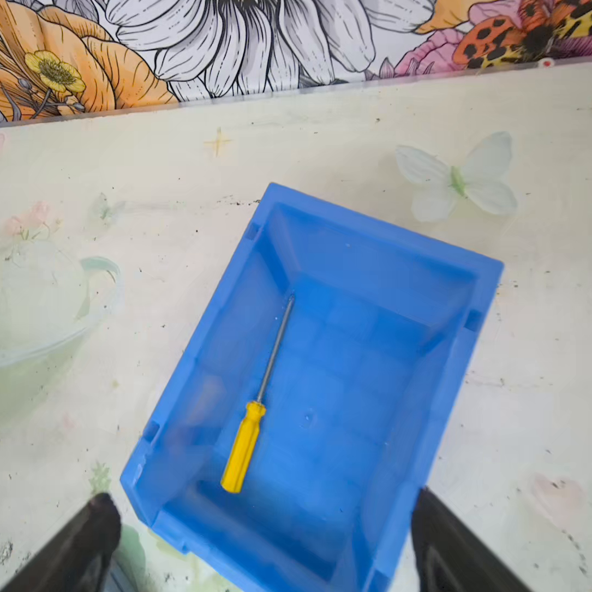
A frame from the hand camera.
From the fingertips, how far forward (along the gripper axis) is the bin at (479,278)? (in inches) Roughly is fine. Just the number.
5
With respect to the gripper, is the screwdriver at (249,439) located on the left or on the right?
left
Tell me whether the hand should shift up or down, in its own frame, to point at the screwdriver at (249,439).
down
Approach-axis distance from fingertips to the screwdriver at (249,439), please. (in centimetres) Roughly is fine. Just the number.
16
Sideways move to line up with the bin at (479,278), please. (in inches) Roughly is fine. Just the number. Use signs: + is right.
5
